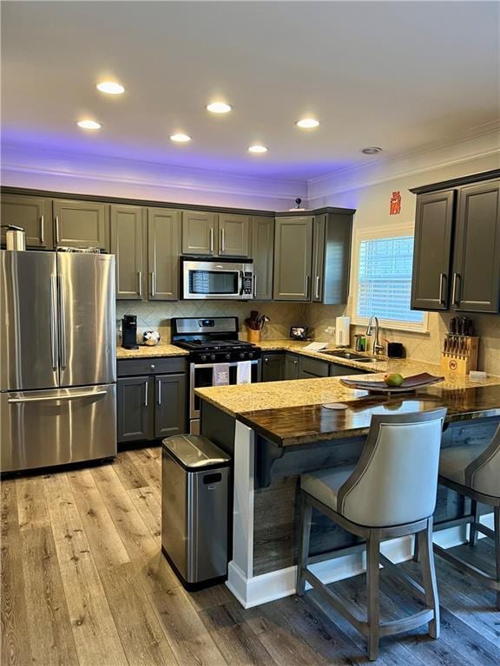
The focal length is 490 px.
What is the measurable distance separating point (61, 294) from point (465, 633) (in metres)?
3.45

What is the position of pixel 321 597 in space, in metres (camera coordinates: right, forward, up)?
(0.35, 2.40, -1.30)

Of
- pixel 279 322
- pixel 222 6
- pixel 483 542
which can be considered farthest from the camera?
pixel 279 322

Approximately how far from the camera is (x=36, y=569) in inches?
106

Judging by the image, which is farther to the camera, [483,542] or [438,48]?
[483,542]

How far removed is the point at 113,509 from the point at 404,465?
2239 millimetres

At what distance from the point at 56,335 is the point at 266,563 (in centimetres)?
248

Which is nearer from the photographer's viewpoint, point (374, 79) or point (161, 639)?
point (161, 639)

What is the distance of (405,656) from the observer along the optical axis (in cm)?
211

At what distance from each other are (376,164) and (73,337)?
125 inches

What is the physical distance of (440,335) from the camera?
161 inches

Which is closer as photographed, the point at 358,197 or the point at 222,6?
the point at 222,6

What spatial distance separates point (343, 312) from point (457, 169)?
1870 millimetres

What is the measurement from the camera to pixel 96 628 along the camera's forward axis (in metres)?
2.24

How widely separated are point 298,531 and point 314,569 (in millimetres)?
257

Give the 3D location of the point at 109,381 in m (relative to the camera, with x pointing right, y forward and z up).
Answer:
(-1.21, 4.23, -0.42)

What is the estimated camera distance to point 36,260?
3.81 m

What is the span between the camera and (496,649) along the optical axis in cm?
216

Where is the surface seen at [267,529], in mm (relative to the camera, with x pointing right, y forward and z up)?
(90, 2475, -995)

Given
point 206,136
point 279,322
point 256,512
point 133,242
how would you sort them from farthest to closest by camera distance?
point 279,322 > point 133,242 > point 206,136 > point 256,512

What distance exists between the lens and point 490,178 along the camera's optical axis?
3285 millimetres

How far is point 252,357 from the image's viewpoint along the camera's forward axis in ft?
16.6

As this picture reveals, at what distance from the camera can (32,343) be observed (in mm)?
3873
